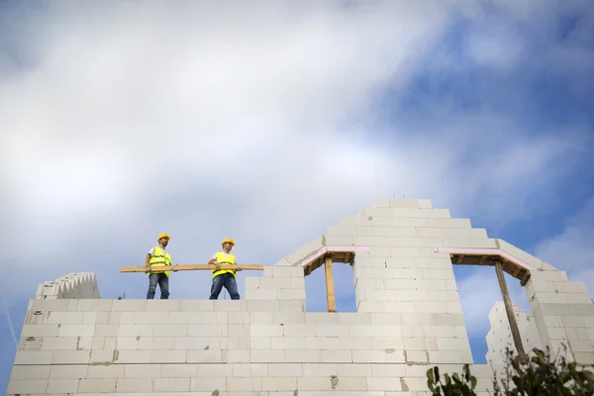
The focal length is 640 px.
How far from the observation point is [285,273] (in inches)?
587

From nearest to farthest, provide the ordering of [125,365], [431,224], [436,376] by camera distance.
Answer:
[436,376] < [125,365] < [431,224]

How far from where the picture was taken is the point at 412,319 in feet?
47.3

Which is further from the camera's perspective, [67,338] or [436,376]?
[67,338]

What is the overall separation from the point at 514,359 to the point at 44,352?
9.47m

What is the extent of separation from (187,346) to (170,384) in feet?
2.83

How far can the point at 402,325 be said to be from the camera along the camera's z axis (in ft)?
46.9

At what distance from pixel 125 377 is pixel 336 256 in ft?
18.2

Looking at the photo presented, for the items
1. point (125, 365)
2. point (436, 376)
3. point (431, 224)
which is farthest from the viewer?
point (431, 224)

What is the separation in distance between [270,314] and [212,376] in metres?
1.86

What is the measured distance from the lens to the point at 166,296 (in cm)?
1545

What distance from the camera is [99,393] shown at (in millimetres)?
12984

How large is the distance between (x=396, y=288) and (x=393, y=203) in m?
2.38

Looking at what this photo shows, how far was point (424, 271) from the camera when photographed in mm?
15133

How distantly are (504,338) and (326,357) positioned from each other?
7.43 meters

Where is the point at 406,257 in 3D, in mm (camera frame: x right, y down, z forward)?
(2613, 1431, 15281)

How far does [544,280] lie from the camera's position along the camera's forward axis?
50.2ft

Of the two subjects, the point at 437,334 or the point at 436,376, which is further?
the point at 437,334

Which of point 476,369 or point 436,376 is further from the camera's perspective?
point 476,369

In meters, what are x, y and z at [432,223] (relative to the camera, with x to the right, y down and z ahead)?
(3.37, 0.63, 15.93)

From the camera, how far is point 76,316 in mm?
13906

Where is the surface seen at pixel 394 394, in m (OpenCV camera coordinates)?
(2.04, 4.10, 13.36)

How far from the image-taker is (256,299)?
47.5ft
